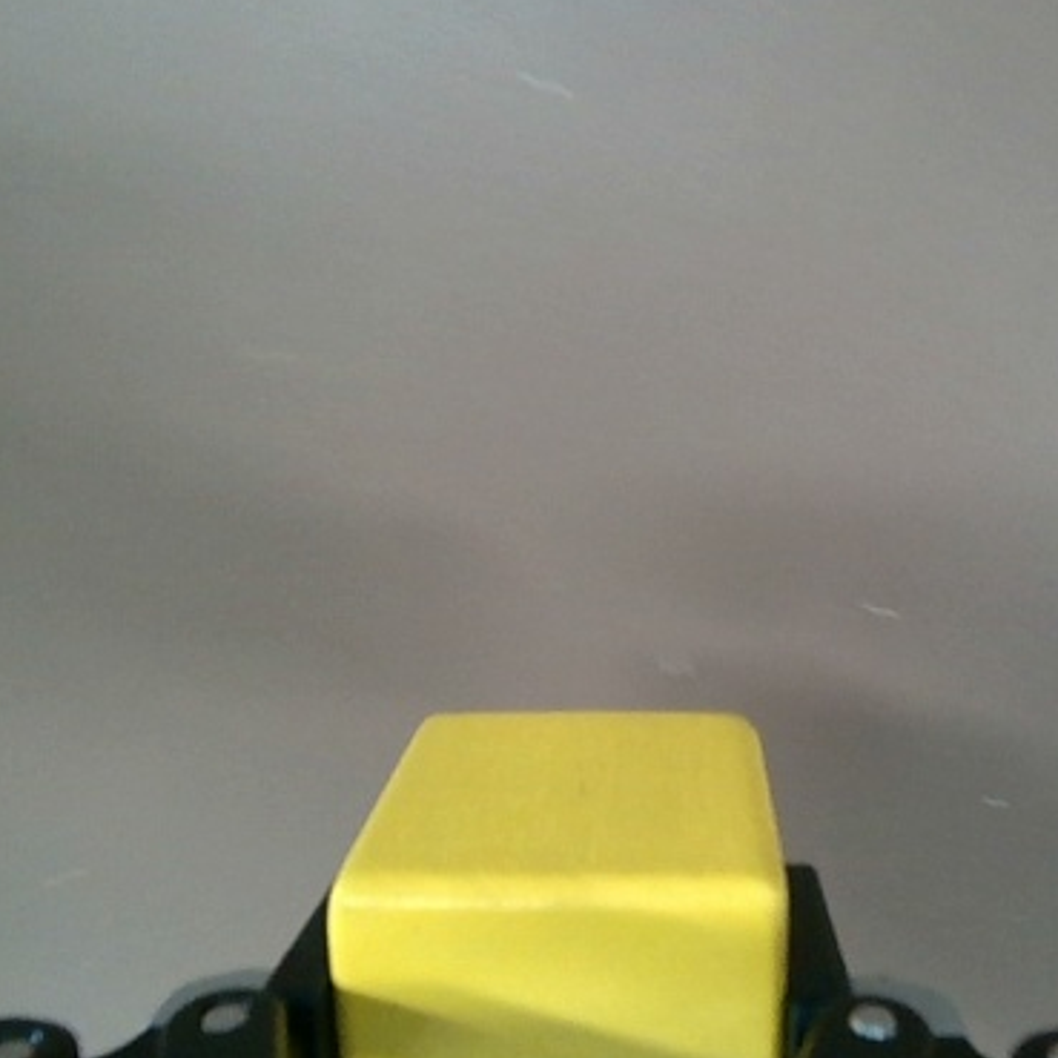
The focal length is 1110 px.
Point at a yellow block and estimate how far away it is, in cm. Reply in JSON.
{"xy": [560, 896], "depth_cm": 11.8}
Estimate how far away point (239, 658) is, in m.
0.300
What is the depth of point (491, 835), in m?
0.129
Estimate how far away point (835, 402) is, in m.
0.267
